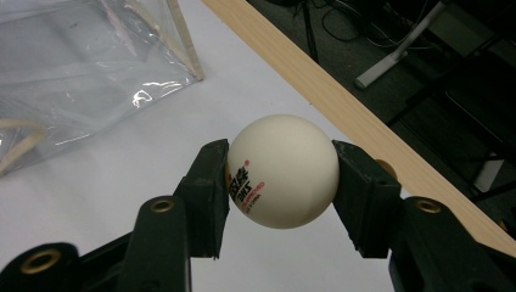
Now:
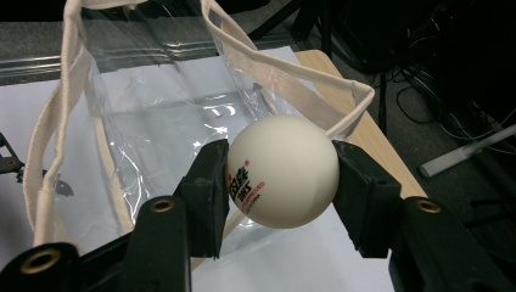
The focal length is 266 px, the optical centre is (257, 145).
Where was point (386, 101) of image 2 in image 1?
[312, 28]
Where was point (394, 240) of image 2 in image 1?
on the gripper
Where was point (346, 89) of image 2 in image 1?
out of view
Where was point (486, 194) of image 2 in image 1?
[418, 90]
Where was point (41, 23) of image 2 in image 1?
out of view
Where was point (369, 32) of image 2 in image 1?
out of view
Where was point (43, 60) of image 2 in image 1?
out of view
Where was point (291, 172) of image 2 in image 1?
moved
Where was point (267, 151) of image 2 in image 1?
moved
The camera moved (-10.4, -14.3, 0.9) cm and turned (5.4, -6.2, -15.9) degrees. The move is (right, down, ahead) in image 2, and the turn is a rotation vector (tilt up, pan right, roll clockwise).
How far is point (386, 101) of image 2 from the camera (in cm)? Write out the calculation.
In image 1: (312, 28)
Lens distortion: small
Corrected for the turn = (312, 28) rotated by (-5.4, 6.2, 15.9) degrees = (367, 76)
Shift in y = 76 − 101 = -25 px
Pixels from centre = 76 − 145 = -69 px
Depth = (focal length × move down − pixels from centre × move ahead) / shift = (266 × (-14.3) − (-69) × 0.9) / (-25) = (-3803.8 − (-62.1)) / (-25) = -3741.7 / (-25) = 149.7 cm
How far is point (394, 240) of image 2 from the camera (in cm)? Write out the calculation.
In image 1: it moves with the camera, so can't triangulate
Depth ≈ 7.0 cm
